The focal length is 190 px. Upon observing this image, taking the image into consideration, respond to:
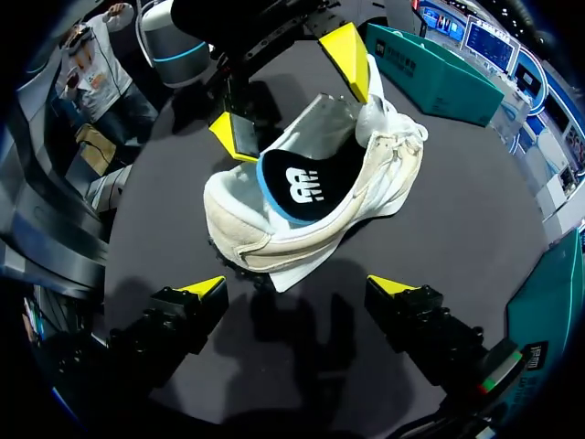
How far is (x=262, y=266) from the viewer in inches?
5.10

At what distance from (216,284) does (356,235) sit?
0.155 m

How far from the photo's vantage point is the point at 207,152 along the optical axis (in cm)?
27.3

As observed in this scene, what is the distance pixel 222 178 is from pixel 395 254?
0.186 metres

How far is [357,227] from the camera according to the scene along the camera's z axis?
0.679 feet

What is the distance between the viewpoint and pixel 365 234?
203mm

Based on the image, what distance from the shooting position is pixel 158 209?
228 millimetres

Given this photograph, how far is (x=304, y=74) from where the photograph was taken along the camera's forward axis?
394 millimetres

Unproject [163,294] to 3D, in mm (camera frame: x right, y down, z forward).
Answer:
(-59, 37, 65)

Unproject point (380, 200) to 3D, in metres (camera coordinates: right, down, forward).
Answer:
(0.076, -0.009, 0.163)

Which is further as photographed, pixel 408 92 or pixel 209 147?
pixel 408 92

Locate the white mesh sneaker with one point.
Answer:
(388,165)

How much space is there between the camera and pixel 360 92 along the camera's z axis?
0.066 metres

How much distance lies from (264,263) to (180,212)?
0.167 metres

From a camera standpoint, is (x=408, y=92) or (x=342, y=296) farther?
(x=408, y=92)

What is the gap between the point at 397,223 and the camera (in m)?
0.207

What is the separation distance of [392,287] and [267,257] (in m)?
0.077
